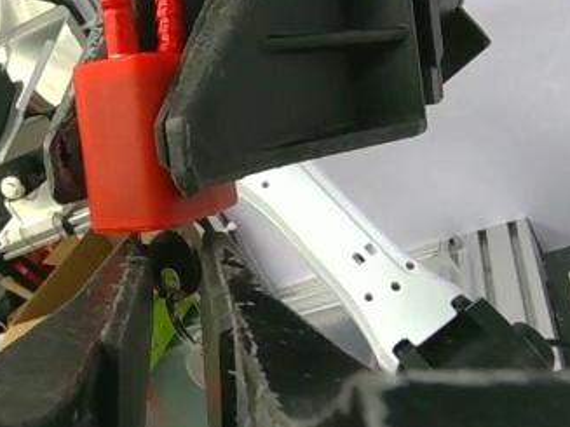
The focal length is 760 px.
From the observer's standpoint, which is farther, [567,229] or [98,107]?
[567,229]

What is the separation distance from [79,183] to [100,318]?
4.5cm

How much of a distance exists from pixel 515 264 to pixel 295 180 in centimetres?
30.4

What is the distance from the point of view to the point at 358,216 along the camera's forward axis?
20.52 inches

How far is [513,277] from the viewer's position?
28.82 inches

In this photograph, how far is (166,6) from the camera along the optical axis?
5.80 inches

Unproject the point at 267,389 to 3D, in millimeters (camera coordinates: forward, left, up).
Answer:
(74, 2, -17)

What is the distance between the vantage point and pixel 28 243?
1.373 metres

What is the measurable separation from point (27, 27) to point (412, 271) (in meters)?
0.450

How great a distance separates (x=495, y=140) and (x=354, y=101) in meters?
0.607

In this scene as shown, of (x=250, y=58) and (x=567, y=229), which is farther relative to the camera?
(x=567, y=229)

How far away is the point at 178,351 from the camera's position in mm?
872

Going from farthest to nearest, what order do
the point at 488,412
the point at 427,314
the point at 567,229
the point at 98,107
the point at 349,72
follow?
the point at 567,229
the point at 427,314
the point at 349,72
the point at 98,107
the point at 488,412

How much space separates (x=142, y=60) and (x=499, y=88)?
0.642m

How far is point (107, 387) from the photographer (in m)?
0.089

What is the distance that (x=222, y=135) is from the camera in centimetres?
13.0

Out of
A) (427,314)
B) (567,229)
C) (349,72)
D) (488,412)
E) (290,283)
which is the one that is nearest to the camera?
(488,412)

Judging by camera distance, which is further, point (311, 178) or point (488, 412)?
point (311, 178)

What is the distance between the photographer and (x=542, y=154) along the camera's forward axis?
75.5 centimetres

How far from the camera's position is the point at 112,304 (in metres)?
0.103

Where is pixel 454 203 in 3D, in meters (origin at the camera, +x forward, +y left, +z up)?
(0.799, -0.168, 0.012)

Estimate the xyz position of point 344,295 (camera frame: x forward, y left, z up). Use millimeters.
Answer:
(504, -36, -52)

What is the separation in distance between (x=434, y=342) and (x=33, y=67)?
424 millimetres
